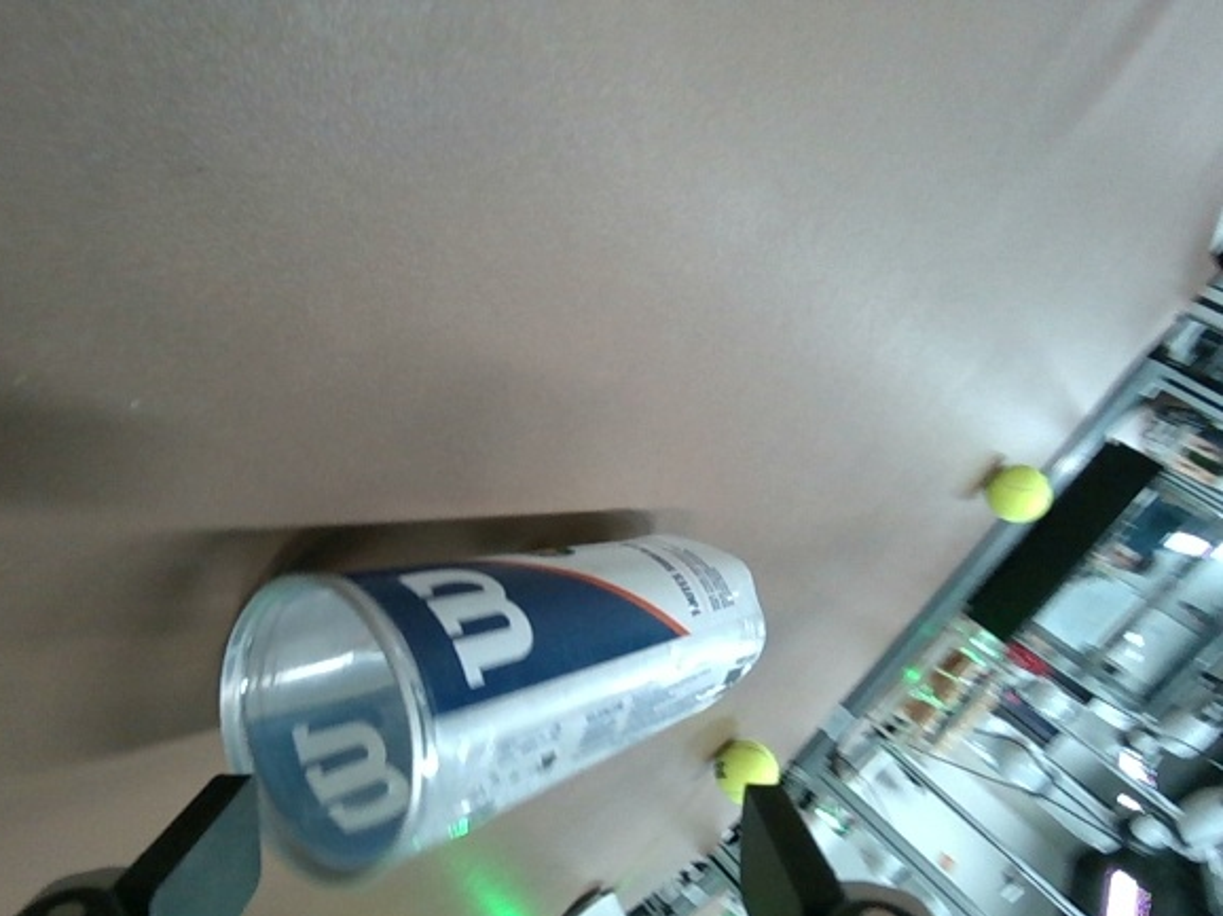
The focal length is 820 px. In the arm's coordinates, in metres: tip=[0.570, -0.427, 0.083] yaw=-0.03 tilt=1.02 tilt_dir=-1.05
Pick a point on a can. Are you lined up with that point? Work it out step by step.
Can: at (504, 688)
Where the gripper would land if it went straight down: (420, 729)
Offset right in the image ≈ 0.023 m
Offset up in the image ≈ -0.009 m, after correcting for the viewing angle (in raw pixels, the point is above the landing spot)
Image right, in the arm's axes = (cos(yaw), sin(yaw)) = (cos(-0.03), sin(-0.03)) = (1.000, -0.030)
Image up, in the arm's axes = (-sin(yaw), cos(yaw)) = (0.030, 1.000)
Move = offset right * image right + offset up * image up = 0.023 * (1.000, -0.030) + (-0.009) * (0.030, 1.000) = (0.023, -0.010) m
New position = tip + move = (0.570, -0.427) + (0.023, -0.010) = (0.593, -0.437) m
Distance to move = sqrt(0.023^2 + (-0.010)^2) = 0.025 m
Lined up (within 0.02 m)? 0.025 >= 0.02, so no
